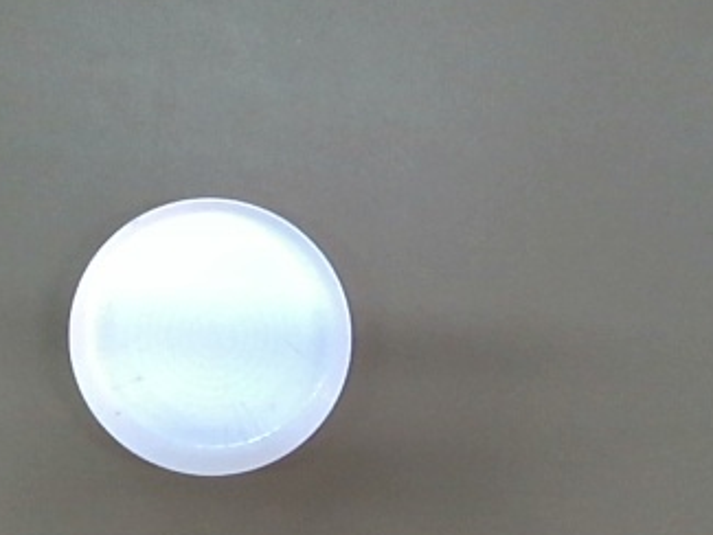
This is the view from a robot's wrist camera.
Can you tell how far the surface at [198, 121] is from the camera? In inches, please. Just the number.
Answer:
21.6
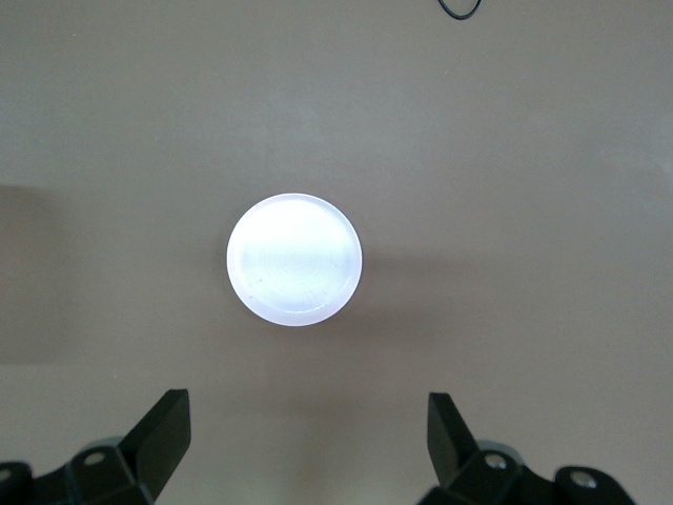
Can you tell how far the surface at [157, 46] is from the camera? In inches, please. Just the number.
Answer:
20.6
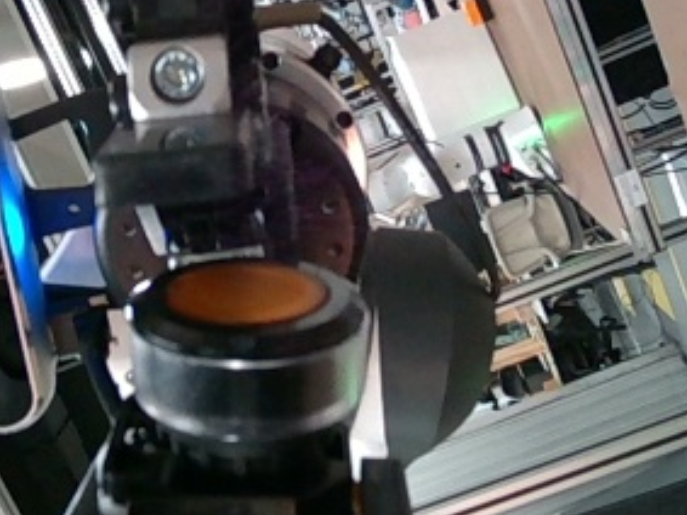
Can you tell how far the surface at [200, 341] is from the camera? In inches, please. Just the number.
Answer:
5.2
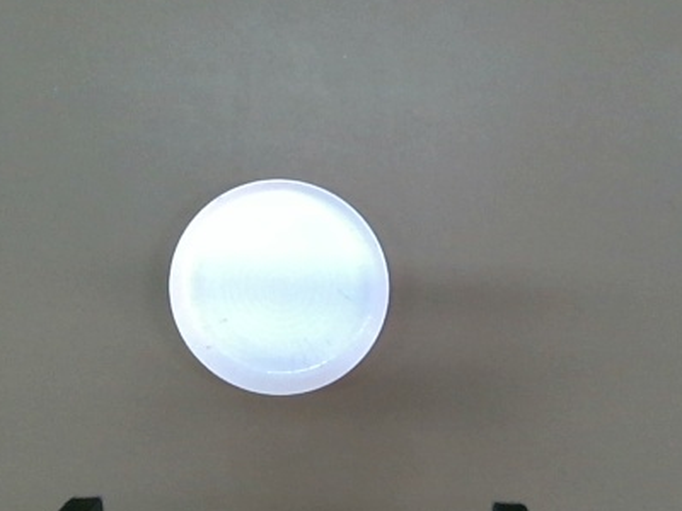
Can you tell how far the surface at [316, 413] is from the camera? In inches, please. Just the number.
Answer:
23.1
